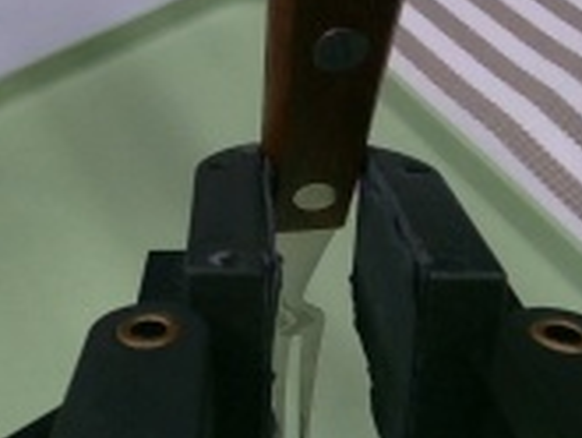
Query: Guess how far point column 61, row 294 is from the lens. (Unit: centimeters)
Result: 26.9 cm
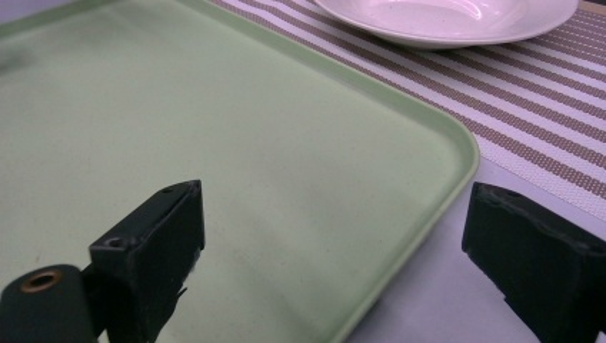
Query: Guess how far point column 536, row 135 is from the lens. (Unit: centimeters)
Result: 18.8 cm
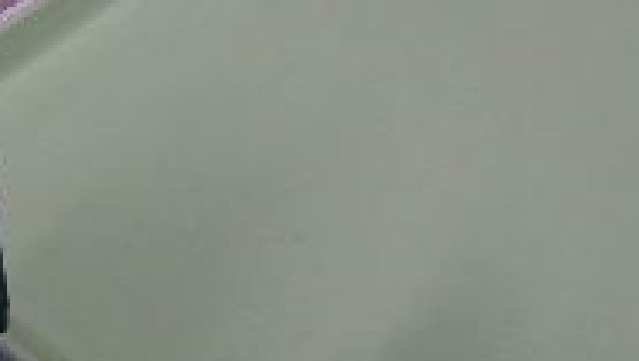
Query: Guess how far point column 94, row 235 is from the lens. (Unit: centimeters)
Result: 18.0 cm
